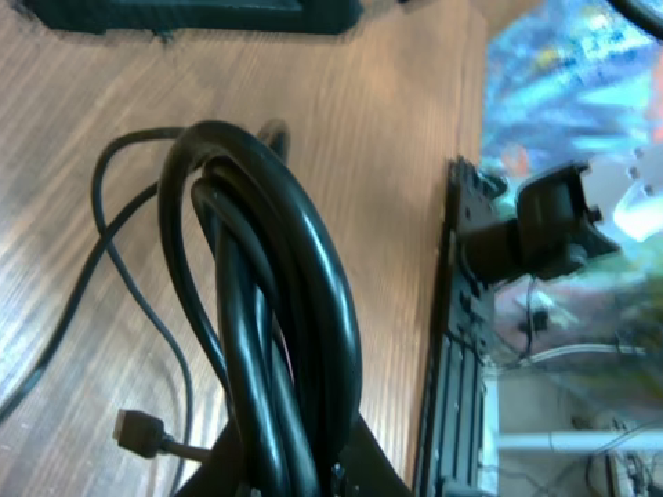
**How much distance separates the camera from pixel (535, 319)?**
64.6 inches

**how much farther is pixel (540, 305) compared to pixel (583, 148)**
21.5 inches

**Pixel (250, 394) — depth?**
2.6 inches

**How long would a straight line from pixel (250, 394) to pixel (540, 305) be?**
66.5 inches

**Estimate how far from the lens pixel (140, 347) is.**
11.5 inches

